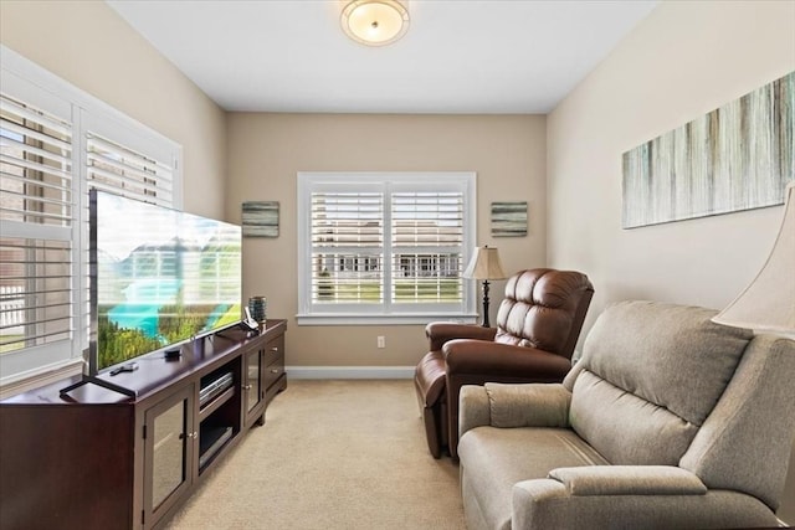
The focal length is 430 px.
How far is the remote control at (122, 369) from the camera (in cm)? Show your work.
Opposite edges: (109, 371), (138, 366)
Physical size across the view ≈ 13.4 cm
Apparent size = √((138 - 109)² + (371 - 366)²) = 29 px
Distance from the camera = focal length × physical size / apparent size = 430 × 13.4 / 29 = 198.7 cm
